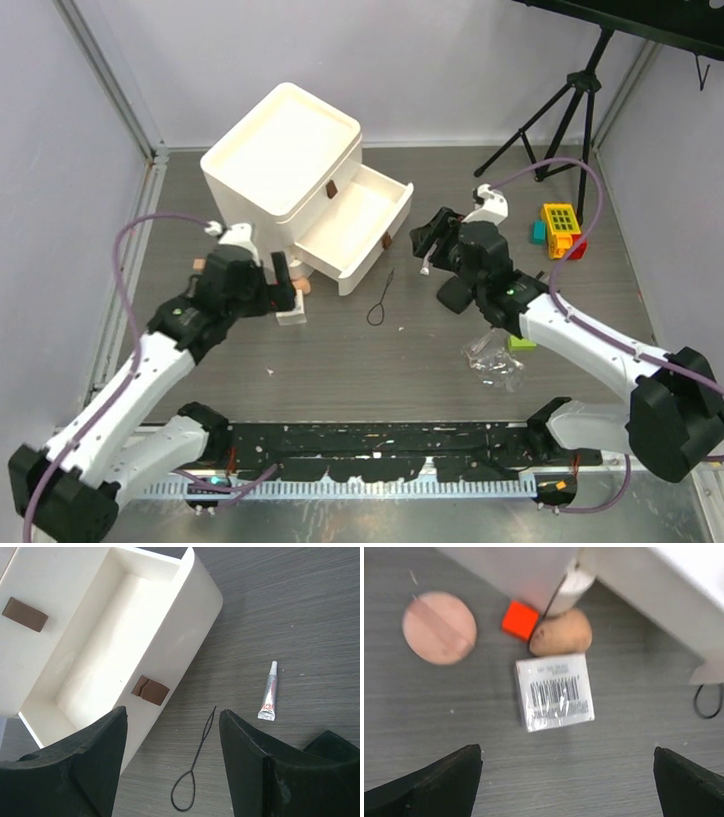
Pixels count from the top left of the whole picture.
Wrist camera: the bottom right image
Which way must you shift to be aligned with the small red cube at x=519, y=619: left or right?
Left.
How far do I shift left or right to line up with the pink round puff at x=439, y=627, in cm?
10.9 cm left.
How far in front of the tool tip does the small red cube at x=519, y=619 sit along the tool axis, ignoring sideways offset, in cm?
14.8 cm.
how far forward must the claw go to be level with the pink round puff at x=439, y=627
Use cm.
14.1 cm.
